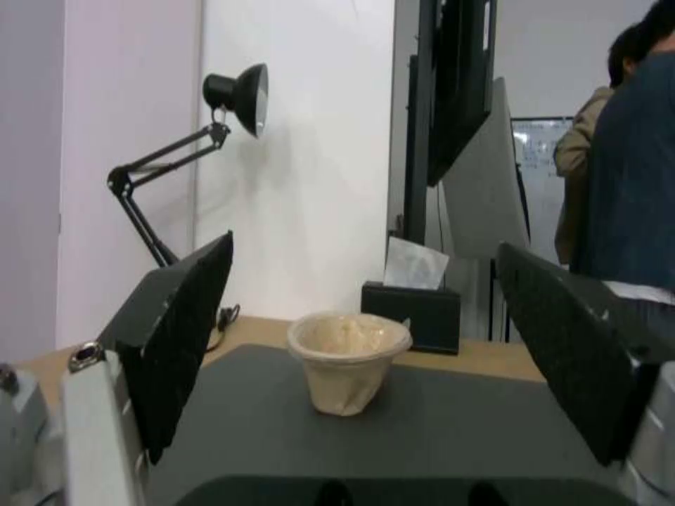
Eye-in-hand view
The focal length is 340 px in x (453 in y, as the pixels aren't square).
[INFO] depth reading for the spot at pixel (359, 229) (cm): 88.4
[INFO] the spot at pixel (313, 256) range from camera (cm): 90.8
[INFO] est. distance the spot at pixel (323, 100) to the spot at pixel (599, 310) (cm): 87.5
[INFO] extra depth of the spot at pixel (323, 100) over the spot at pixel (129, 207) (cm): 14.0
